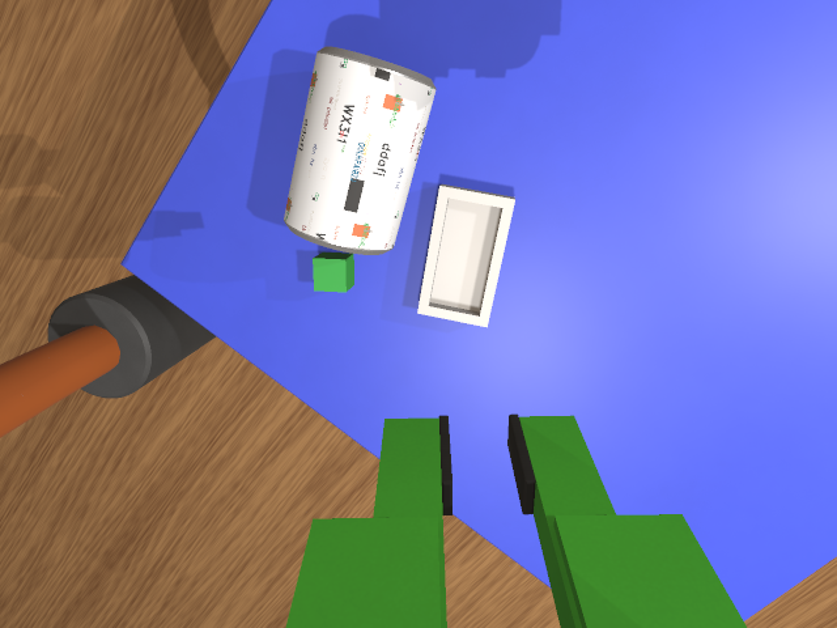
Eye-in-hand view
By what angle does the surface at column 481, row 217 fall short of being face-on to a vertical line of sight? Approx. 0 degrees.
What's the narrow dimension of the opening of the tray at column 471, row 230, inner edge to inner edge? Approx. 0.04 metres.
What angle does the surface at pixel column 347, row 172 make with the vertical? Approx. 83 degrees.
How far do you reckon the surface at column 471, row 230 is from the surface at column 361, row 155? Approx. 0.10 metres.
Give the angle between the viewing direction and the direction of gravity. Approx. 19 degrees.
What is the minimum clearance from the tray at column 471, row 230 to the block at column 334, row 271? Approx. 0.05 metres.
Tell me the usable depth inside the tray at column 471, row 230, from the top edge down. Approx. 0.01 metres.
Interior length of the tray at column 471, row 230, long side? Approx. 0.08 metres.
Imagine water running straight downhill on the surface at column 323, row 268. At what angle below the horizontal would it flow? Approx. 0 degrees.
